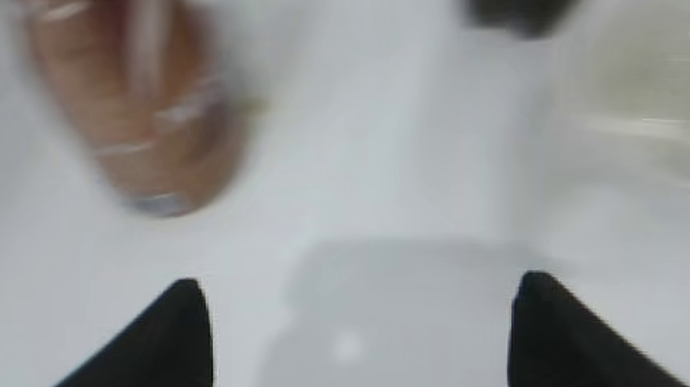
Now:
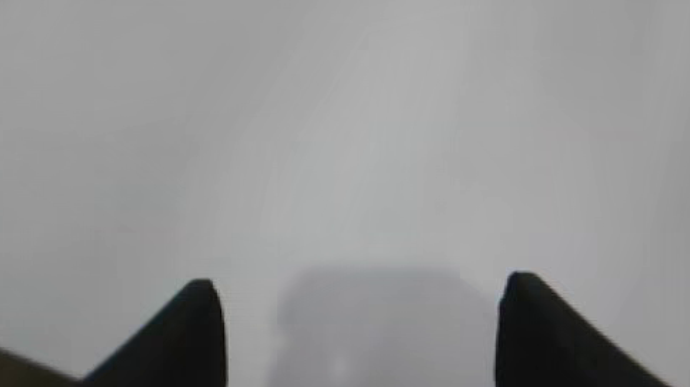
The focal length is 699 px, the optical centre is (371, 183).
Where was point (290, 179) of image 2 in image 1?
out of view
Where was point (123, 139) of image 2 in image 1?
out of view
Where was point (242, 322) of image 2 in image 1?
out of view
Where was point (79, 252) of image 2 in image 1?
out of view
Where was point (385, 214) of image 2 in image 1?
out of view
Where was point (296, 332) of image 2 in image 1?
out of view
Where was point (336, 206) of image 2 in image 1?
out of view
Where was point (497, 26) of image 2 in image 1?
out of view
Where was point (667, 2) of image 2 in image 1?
out of view
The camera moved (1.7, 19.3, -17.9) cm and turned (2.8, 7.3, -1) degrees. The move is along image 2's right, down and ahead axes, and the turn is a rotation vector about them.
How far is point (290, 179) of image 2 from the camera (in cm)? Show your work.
Match in image 1: out of view, so can't triangulate
Estimated depth ≈ 27.6 cm
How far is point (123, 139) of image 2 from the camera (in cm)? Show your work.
Match in image 1: out of view, so can't triangulate
Estimated depth ≈ 28.6 cm
